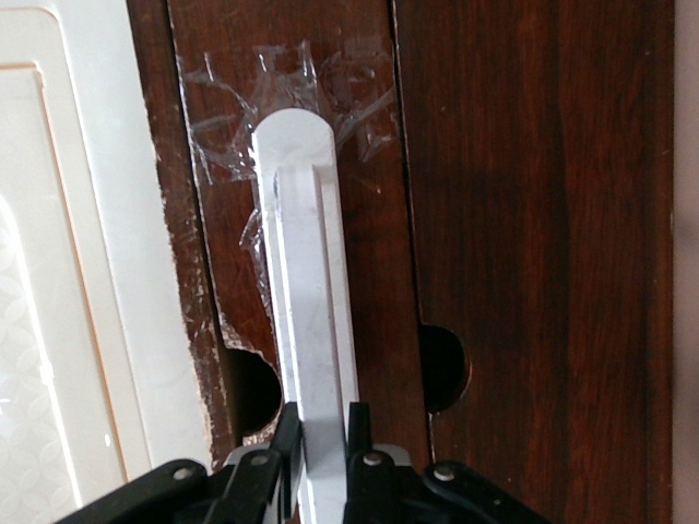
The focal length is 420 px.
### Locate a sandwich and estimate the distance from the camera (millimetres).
I can't see the sandwich here.

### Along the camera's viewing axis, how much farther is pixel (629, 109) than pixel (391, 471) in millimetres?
57 mm farther.

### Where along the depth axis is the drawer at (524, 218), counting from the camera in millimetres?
About 174 mm.

